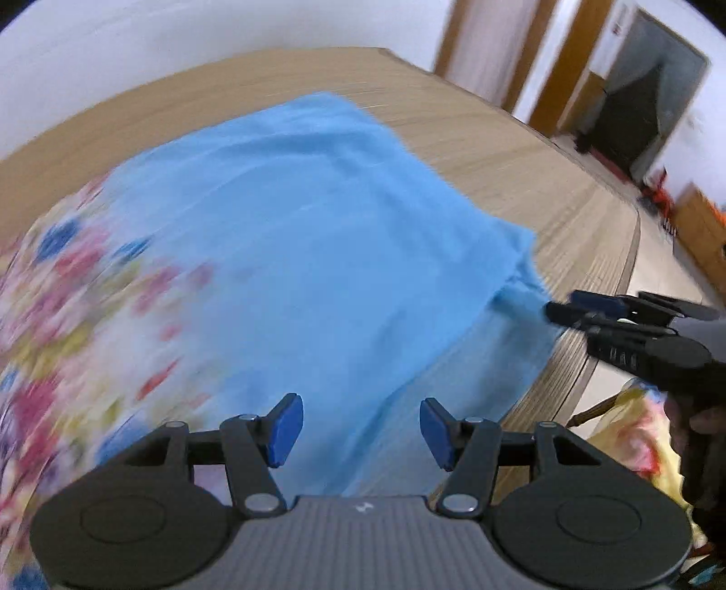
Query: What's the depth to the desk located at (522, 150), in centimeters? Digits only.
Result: 49.7
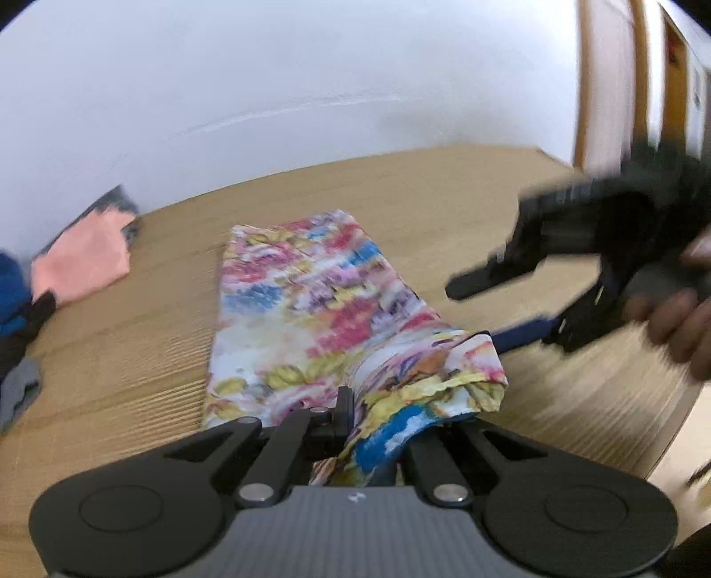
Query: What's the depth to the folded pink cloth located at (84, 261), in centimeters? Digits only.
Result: 42.3
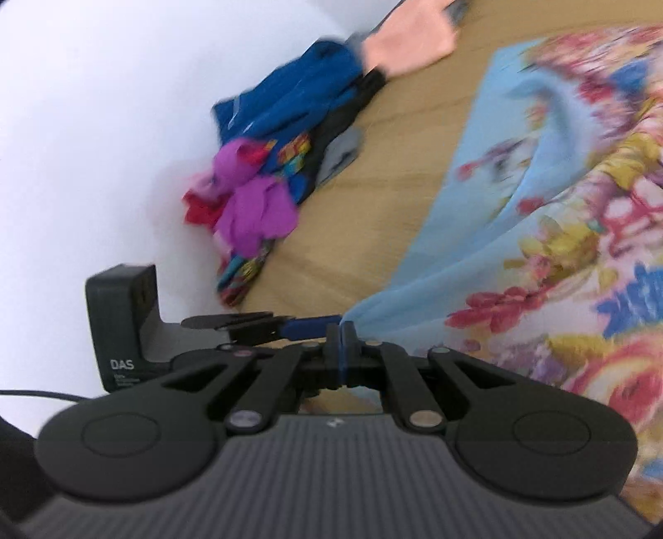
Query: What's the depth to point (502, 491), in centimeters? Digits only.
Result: 3.8
